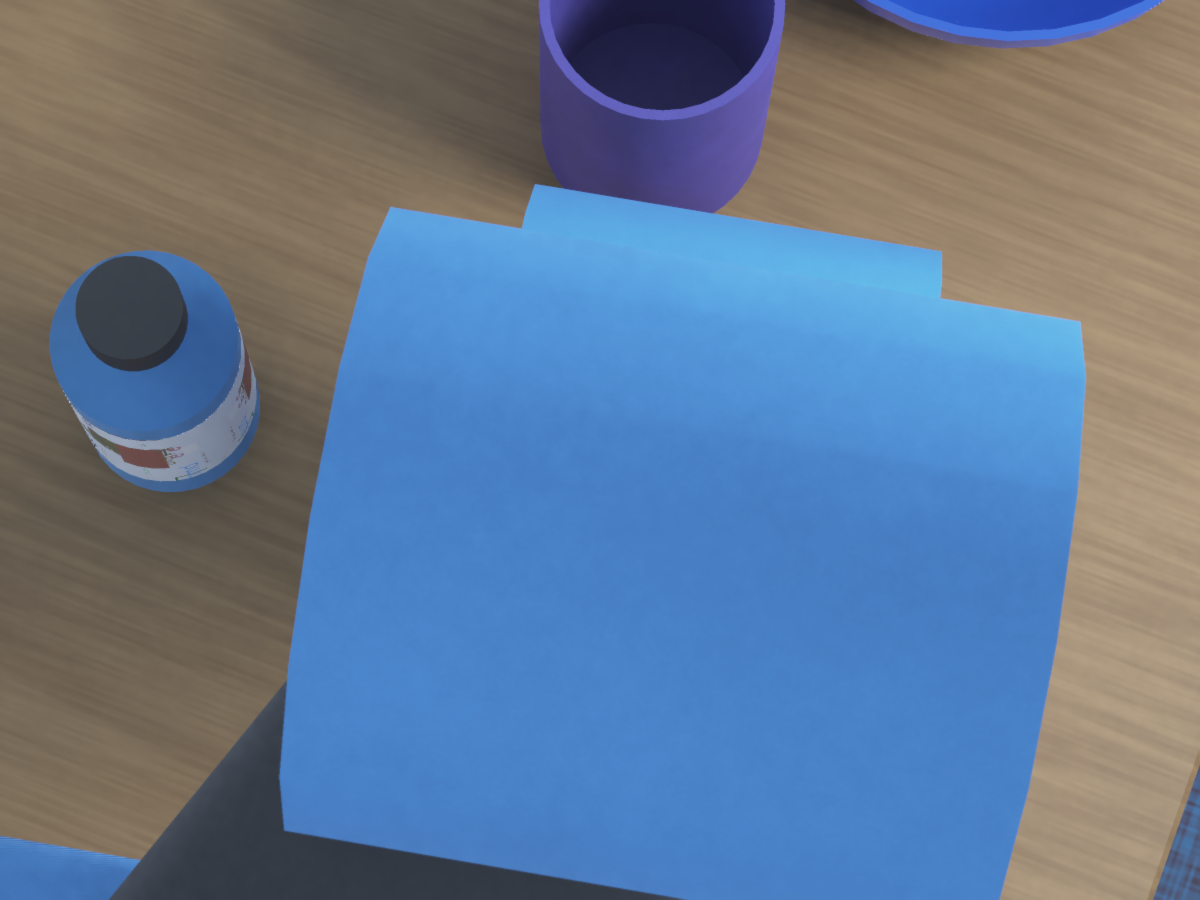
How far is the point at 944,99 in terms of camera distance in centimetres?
106.9

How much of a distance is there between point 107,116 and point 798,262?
1.018ft

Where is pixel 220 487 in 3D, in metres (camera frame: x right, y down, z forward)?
(-0.117, 0.012, 1.036)

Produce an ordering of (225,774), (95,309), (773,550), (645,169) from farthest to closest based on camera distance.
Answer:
(645,169)
(95,309)
(225,774)
(773,550)

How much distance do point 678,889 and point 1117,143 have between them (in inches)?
23.91

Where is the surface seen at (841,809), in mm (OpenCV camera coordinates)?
(34, 51, 478)

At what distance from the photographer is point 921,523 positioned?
471 millimetres

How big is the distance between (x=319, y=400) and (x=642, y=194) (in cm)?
12.0

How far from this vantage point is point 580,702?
473mm

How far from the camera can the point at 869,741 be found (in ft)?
1.546

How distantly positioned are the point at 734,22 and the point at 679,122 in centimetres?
8.9

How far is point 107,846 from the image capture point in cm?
100.9

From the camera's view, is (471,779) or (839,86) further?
(839,86)

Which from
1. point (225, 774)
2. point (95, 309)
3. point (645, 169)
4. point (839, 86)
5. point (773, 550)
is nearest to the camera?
point (773, 550)

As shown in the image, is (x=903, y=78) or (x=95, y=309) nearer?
(x=95, y=309)

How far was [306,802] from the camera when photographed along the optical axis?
49.5cm

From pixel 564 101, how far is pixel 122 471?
179 millimetres

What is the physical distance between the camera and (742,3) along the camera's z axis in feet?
3.337

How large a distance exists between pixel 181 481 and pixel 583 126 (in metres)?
0.166

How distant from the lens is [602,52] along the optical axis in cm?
106.7

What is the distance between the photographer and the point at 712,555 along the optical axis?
0.469 metres

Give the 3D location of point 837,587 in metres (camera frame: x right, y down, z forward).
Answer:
(0.033, 0.019, 0.468)
